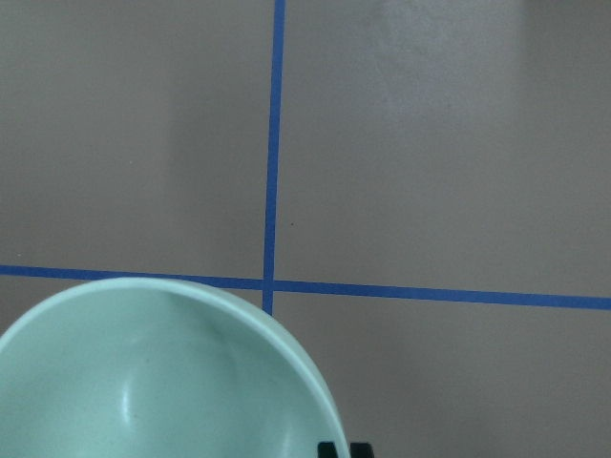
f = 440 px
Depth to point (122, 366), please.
19.1cm

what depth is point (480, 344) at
38.2cm

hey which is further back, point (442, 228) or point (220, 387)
point (442, 228)

